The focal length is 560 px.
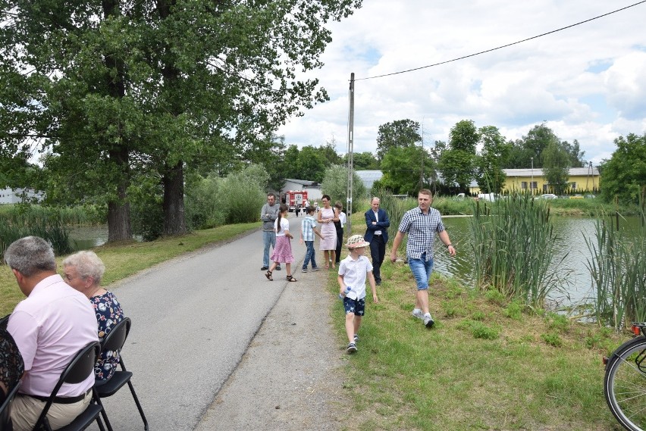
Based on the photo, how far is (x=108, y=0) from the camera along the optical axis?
66.7 feet

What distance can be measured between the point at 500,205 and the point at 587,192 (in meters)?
35.9

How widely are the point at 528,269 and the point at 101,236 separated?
29.5 m

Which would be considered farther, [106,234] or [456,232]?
[106,234]

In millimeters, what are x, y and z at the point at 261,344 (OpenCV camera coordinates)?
(-774, 1614, 7035)

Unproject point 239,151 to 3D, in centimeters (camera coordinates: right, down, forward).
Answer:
(-351, -270, 2353)

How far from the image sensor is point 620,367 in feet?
14.5

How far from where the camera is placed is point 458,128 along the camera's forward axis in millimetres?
71500

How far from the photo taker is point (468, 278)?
14039 mm

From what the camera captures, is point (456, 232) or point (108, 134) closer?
point (108, 134)

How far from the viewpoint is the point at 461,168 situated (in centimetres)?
6975

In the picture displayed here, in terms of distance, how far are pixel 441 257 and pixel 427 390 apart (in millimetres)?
14732

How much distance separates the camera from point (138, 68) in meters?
17.9

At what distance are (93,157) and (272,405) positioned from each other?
56.3 feet

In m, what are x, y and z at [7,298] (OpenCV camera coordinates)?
(-6.12, 1.60, 10.89)

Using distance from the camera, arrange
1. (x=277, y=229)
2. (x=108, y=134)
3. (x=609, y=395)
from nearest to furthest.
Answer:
1. (x=609, y=395)
2. (x=277, y=229)
3. (x=108, y=134)

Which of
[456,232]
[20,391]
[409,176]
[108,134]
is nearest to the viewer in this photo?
[20,391]

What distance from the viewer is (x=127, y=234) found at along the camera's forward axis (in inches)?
890

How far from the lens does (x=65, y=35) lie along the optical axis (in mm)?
18250

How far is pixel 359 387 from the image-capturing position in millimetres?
5363

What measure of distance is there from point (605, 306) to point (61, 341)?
24.5 feet

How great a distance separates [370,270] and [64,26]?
58.9 feet

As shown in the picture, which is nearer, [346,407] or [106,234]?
[346,407]
